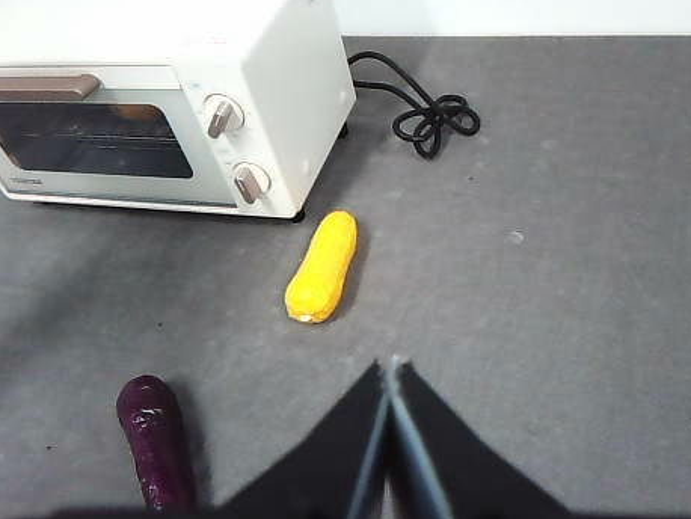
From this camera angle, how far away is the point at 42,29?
0.667m

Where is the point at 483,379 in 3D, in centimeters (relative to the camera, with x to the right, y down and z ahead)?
(11.0, 9.6, 53.9)

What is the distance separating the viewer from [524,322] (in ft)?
1.863

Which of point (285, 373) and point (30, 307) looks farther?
point (30, 307)

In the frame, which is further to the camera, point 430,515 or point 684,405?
point 684,405

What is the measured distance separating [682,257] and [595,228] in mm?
80

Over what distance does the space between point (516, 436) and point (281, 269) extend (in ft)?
0.932

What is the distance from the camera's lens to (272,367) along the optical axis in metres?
0.593

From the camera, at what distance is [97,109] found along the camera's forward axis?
0.657 metres

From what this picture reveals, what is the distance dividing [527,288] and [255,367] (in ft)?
0.809

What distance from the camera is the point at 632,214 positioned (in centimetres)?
62.2

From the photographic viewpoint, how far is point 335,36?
2.392 feet

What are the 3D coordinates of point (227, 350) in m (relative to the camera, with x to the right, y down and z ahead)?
(-0.105, 0.081, 0.616)

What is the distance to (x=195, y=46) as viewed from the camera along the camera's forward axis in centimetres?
58.0

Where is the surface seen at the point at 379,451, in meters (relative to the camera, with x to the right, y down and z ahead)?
(0.005, 0.029, 0.104)

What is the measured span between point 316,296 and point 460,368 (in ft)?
0.454

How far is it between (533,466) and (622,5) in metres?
0.600

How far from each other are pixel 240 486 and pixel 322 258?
20.3cm

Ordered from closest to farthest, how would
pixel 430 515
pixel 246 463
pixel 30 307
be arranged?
pixel 430 515, pixel 246 463, pixel 30 307

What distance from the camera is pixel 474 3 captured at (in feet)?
2.855

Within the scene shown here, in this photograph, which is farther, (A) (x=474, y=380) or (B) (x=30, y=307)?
(B) (x=30, y=307)

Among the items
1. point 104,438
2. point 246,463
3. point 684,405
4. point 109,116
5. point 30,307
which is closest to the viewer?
point 684,405

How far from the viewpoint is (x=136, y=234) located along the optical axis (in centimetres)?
75.2
